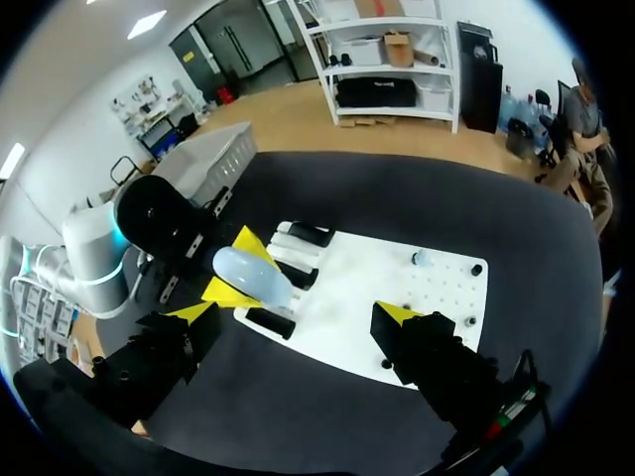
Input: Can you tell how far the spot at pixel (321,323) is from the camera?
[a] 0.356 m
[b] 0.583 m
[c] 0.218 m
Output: c
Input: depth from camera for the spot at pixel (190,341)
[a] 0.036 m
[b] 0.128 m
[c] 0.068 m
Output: c
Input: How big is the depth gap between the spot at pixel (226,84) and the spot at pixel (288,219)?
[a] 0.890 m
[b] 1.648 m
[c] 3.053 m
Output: c
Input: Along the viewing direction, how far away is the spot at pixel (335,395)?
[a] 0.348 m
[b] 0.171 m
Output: b
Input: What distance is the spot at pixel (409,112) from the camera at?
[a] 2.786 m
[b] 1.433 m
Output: b
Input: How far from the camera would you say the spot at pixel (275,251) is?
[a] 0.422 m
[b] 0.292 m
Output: b
